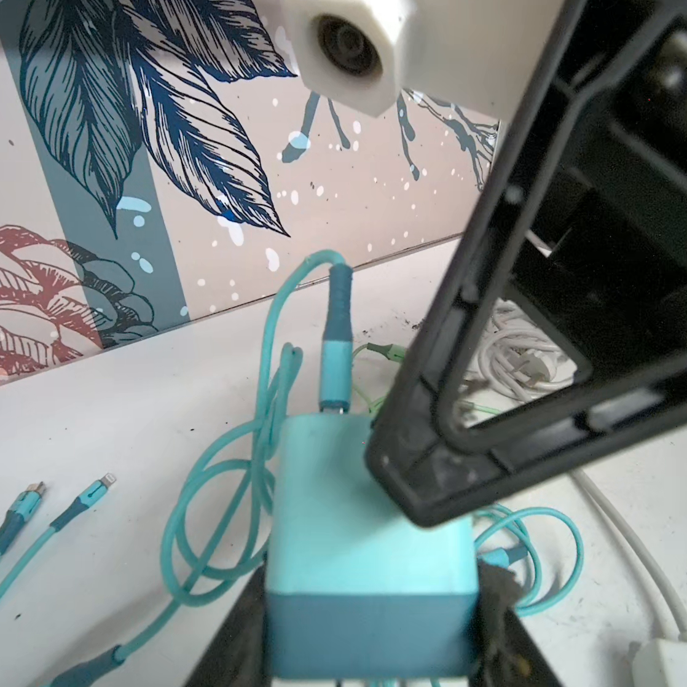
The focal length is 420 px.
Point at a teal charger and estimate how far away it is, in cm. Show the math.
Pixel: (372, 580)
Opposite edges: (269, 545), (472, 545)
Size in the image = 472 − 269 = 203 px
Real size ≈ 3.9 cm
Depth = focal length × real size ÷ size in the image = 420 × 3.9 ÷ 203 = 8.1 cm
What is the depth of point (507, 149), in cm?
6.1
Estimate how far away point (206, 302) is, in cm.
47.3
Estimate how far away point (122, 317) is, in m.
0.42
